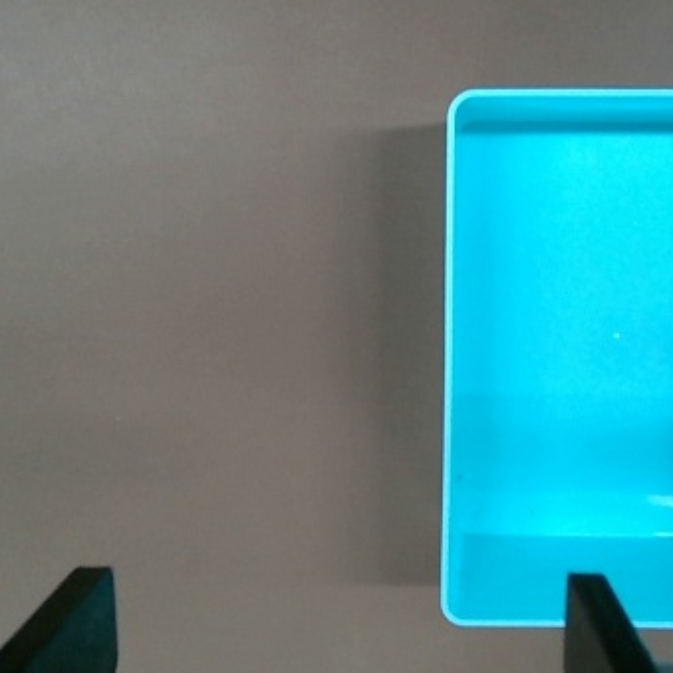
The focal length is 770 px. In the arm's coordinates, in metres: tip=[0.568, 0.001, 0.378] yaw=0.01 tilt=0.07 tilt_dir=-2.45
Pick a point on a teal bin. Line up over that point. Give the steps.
Teal bin: at (664, 253)
Going straight down, the gripper lands at: (403, 317)
Offset right in the picture ≈ 0.165 m
Offset up in the picture ≈ 0.040 m
Picture right, in the arm's axes = (cos(yaw), sin(yaw)) = (cos(0.01), sin(0.01)) = (1.000, 0.010)
Picture up, in the arm's axes = (-sin(yaw), cos(yaw)) = (-0.010, 1.000)
Move = offset right * picture right + offset up * picture up = 0.165 * (1.000, 0.010) + 0.040 * (-0.010, 1.000) = (0.165, 0.042) m
Goal = tip + move = (0.568, 0.001) + (0.165, 0.042) = (0.733, 0.043) m
Length of the move = sqrt(0.165^2 + 0.042^2) = 0.170 m
Lined up to begin with (within 0.02 m)? 0.170 >= 0.02, so no
